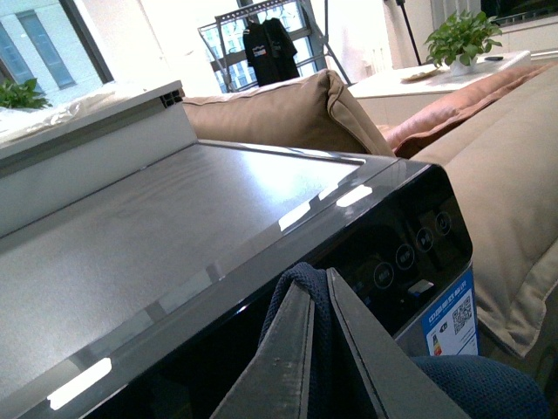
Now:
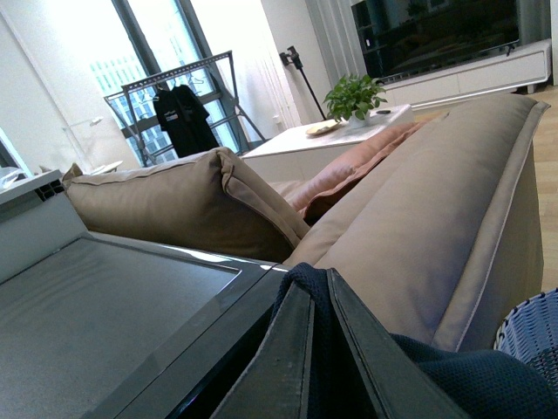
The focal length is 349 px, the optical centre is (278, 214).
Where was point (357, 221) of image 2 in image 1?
[461, 155]
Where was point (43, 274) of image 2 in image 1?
[166, 169]
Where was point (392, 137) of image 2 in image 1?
[507, 80]
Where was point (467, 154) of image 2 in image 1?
out of view
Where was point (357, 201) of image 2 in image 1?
[460, 139]
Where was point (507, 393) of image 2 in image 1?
on the gripper
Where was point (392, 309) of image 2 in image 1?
[493, 234]
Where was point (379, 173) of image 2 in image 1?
[488, 114]
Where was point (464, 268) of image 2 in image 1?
out of view
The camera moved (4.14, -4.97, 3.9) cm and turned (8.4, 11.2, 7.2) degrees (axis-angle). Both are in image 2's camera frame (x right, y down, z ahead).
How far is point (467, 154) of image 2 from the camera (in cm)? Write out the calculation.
Same point in image 1: out of view, so can't triangulate
Depth by eye: about 67.8 cm
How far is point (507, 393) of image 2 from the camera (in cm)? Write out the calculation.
Same point in image 1: it moves with the camera, so can't triangulate
Depth by eye: about 8.5 cm
